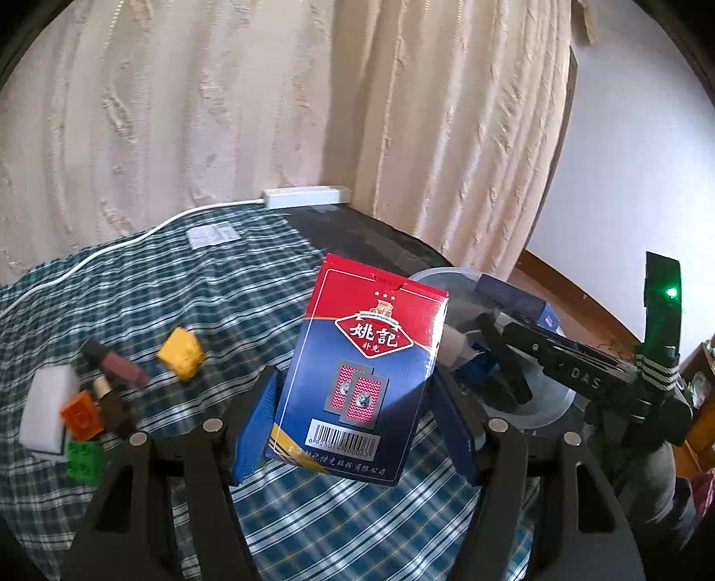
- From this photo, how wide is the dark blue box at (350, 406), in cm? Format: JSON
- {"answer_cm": 5.5}
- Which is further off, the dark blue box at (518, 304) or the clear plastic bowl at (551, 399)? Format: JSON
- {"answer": "dark blue box"}
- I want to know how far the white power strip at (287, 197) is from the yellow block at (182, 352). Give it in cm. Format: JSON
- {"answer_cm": 39.3}
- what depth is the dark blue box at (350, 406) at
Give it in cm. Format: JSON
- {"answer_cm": 10.1}
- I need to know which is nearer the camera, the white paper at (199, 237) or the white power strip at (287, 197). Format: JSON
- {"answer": "white paper"}
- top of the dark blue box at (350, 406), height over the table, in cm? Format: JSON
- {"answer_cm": 13.0}
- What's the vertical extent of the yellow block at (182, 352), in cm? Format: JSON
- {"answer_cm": 3.3}
